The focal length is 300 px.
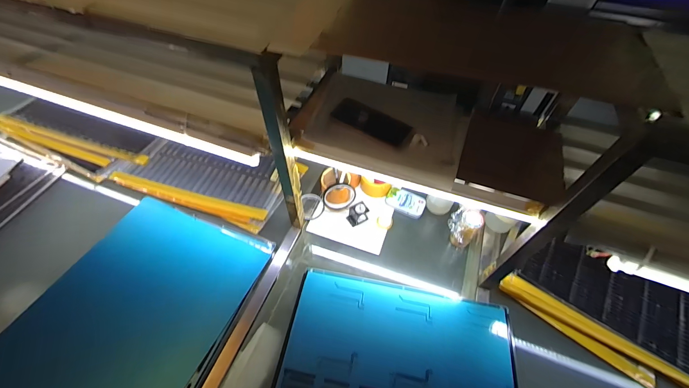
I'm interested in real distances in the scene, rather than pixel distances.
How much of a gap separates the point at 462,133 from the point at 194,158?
2.802 feet

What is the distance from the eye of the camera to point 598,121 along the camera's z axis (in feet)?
1.833

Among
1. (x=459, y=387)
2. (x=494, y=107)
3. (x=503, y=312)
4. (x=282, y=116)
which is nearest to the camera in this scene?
(x=282, y=116)

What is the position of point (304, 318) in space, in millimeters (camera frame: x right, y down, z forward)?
(-96, 296, 702)

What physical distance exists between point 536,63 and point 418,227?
1177mm

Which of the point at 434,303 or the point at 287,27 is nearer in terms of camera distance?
the point at 287,27

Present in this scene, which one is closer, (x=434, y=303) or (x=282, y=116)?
(x=282, y=116)

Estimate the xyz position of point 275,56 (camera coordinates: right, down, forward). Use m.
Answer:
(-0.104, -0.207, 0.446)

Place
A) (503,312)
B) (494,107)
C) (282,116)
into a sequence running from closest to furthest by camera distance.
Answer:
(282,116), (503,312), (494,107)

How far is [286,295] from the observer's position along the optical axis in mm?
735

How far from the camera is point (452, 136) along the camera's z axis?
60.9cm

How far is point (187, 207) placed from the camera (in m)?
0.890

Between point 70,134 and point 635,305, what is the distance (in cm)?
186.9

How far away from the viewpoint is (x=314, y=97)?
676 millimetres

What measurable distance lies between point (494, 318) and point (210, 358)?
25.97 inches

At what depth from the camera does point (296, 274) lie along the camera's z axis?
0.765 m

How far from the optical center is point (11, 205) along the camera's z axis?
0.952 metres

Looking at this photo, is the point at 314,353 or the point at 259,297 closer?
the point at 314,353

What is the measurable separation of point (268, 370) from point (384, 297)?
1.006ft

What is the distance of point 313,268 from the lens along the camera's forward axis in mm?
779

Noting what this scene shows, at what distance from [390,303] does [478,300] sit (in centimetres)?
22.6

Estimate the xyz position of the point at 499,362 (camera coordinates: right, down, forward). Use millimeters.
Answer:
(340, 369, 646)

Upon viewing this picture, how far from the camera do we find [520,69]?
5.182ft
